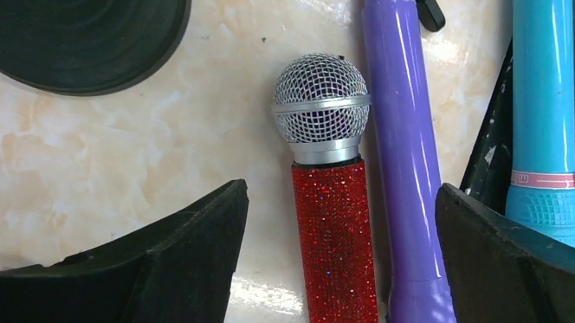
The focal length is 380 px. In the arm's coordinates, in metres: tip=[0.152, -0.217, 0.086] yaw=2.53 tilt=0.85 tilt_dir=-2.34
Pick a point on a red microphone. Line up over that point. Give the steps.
Red microphone: at (322, 97)
Spot straight below the gripper: (325, 181)
Offset right in the picture ~ -0.004 m
Offset up in the picture ~ 0.040 m
Picture right, in the arm's axes = (cos(yaw), sin(yaw)) = (cos(2.53), sin(2.53)) = (-0.819, 0.574)
Picture up, in the arm's axes = (-sin(yaw), cos(yaw)) = (-0.574, -0.819)
Move = offset right * picture right + offset up * picture up = -0.004 * (-0.819, 0.574) + 0.040 * (-0.574, -0.819) = (-0.020, -0.035) m
New position = tip + move = (0.152, -0.217) + (-0.020, -0.035) = (0.132, -0.252) m
Distance to move = sqrt((-0.020)**2 + (-0.035)**2) = 0.040 m
Lined up already (within 0.02 m)? 0.040 >= 0.02, so no
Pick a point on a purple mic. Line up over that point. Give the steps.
Purple mic: at (422, 321)
Spot straight below the gripper: (325, 181)
Offset right in the picture ~ 0.052 m
Offset up in the picture ~ -0.077 m
Picture right, in the arm's axes = (cos(yaw), sin(yaw)) = (cos(2.53), sin(2.53)) = (-0.819, 0.574)
Picture up, in the arm's axes = (-sin(yaw), cos(yaw)) = (-0.574, -0.819)
Move = offset right * picture right + offset up * picture up = 0.052 * (-0.819, 0.574) + (-0.077) * (-0.574, -0.819) = (0.002, 0.093) m
New position = tip + move = (0.152, -0.217) + (0.002, 0.093) = (0.154, -0.124) m
Distance to move = sqrt(0.002**2 + 0.093**2) = 0.093 m
Lined up already (within 0.02 m)? 0.093 >= 0.02, so no
